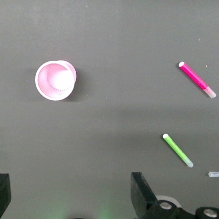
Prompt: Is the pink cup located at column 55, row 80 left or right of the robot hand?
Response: From what I can see, left.

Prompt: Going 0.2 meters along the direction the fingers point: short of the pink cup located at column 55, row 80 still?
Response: yep

